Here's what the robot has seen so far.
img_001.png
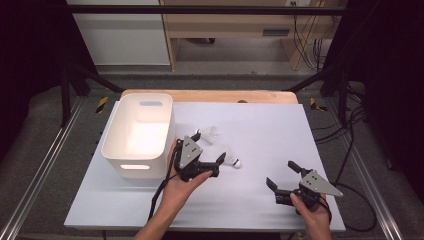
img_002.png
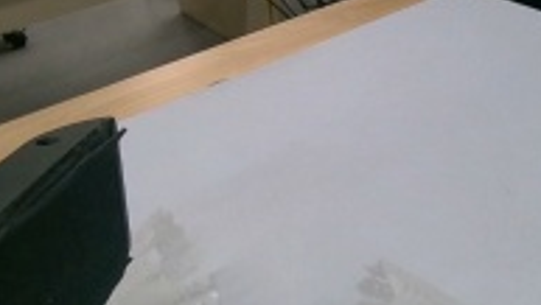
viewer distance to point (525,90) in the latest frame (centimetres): 39.5
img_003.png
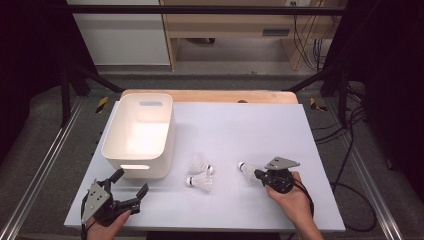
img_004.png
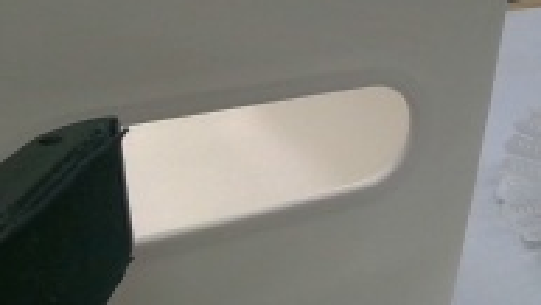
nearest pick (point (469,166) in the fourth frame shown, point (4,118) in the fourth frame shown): point (4,118) in the fourth frame shown
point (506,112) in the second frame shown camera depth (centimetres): 37.6
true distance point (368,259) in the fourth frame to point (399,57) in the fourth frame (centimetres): 5.8
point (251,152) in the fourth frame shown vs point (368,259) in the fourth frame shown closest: point (368,259) in the fourth frame shown
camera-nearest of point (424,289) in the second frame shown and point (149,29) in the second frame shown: point (424,289) in the second frame shown
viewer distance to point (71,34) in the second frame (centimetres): 217.0
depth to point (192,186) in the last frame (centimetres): 30.6
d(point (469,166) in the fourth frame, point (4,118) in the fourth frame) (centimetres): 11.8
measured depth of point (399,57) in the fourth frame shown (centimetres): 13.8
